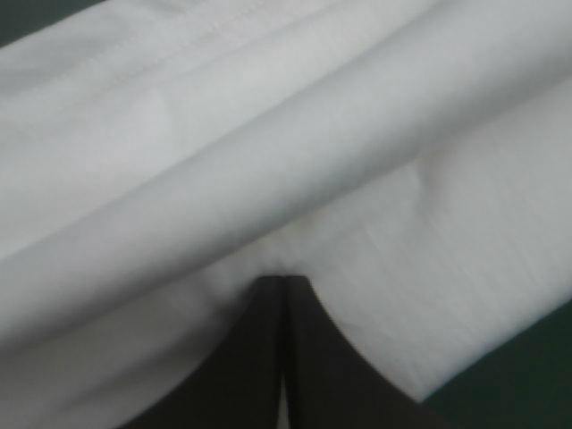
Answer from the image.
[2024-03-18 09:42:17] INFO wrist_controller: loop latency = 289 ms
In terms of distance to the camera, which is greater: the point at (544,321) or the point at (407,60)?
point at (544,321)
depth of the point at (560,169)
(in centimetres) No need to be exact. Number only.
13
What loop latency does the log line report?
The log line reports a loop latency of 289 ms.
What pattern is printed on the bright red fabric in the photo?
The fabric is plain and whitish, not red.
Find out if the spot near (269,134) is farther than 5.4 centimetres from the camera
Yes
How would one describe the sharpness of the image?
The image is soft and rather blurry, with little fine detail visible.
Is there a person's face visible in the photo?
No, no face is visible in the photo.
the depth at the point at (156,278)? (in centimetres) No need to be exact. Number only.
10
